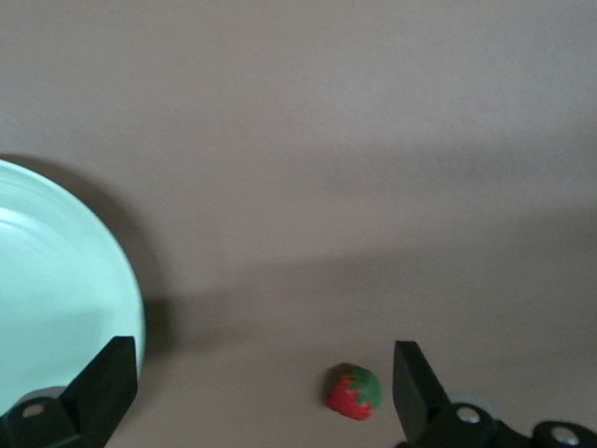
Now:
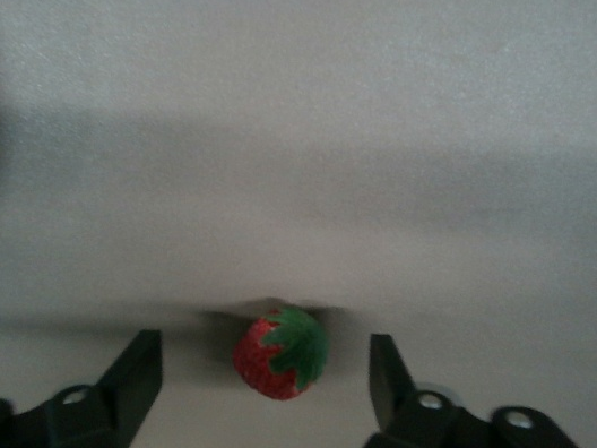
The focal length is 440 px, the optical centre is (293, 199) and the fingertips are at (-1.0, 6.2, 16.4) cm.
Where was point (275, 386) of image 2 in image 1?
[364, 412]
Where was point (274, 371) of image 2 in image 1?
[358, 404]
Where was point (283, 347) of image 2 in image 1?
[360, 391]
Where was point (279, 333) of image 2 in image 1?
[356, 383]
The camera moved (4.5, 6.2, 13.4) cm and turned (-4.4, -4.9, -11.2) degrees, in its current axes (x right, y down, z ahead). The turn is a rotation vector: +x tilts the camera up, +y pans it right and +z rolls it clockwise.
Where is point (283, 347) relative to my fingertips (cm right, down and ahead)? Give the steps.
Same point in image 1: (360, 391)
Lens distortion: small
Corrected for the turn = (360, 391) rotated by (4.4, 4.9, 11.2) degrees = (361, 367)
Shift in x = 361 - 283 = 78 px
Pixels from centre = 361 - 293 = 68 px
Depth = (focal length * move right - pixels from centre * move ahead) / shift = (440 * 4.5 - 68 * 13.4) / 78 = (1980 - 911.2) / 78 = 1068.8 / 78 = 13.7 cm
Right of the camera = (x - centre x) * depth / focal length = (283 - 293) * 13.7 / 440 = -0.3 cm
Down from the camera = (y - centre y) * depth / focal length = (347 - 199) * 13.7 / 440 = 4.6 cm
From the fingertips = (right, down, depth) - fingertips = (-0.3, 4.6, 13.7) - (-1.0, 6.2, 16.4) = (0.7, -1.6, -2.7) cm
Between the fingers? maybe
